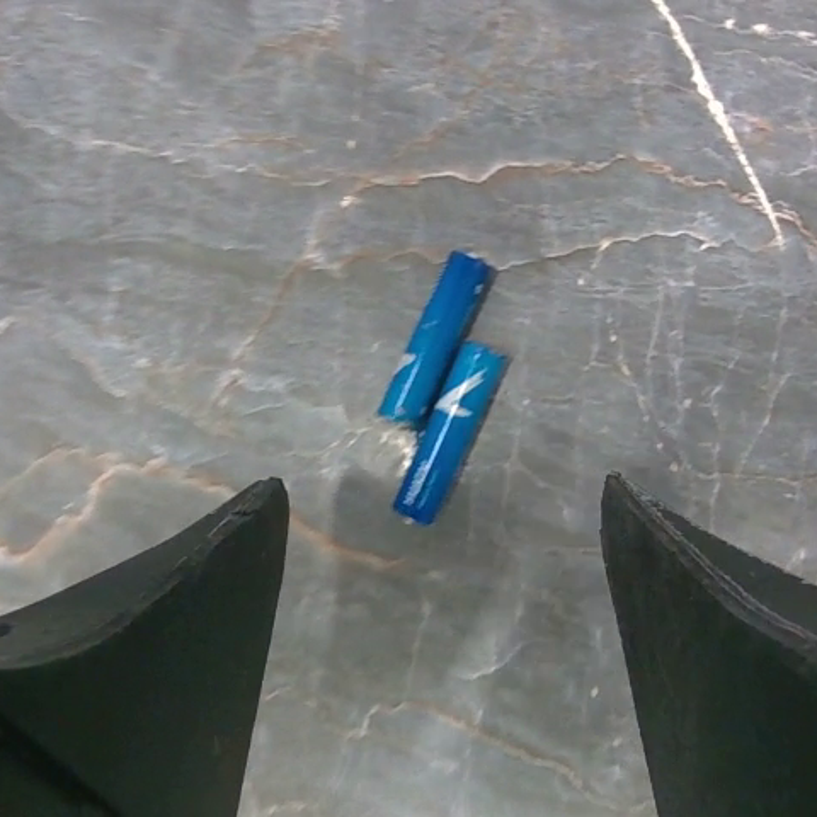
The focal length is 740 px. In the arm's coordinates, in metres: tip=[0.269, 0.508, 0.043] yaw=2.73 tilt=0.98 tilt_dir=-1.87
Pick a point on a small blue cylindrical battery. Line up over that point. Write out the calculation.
Small blue cylindrical battery: pixel (460, 409)
Spot straight below the gripper: (461, 492)
Error right in the image ≈ 0.001 m
Error up in the image ≈ 0.019 m
Image right, in the arm's axes = (cos(yaw), sin(yaw)) = (cos(2.73), sin(2.73)) = (-0.916, 0.400)
Image up, in the arm's axes = (-sin(yaw), cos(yaw)) = (-0.400, -0.916)
Move = error right * image right + error up * image up = 0.001 * (-0.916, 0.400) + 0.019 * (-0.400, -0.916) = (-0.009, -0.017) m
Target = tip + move = (0.269, 0.508) + (-0.009, -0.017) = (0.260, 0.491) m
Length of the move = sqrt((-0.009)^2 + (-0.017)^2) = 0.019 m
Lined up to begin with (within 0.02 m)? 0.019 < 0.02, so yes
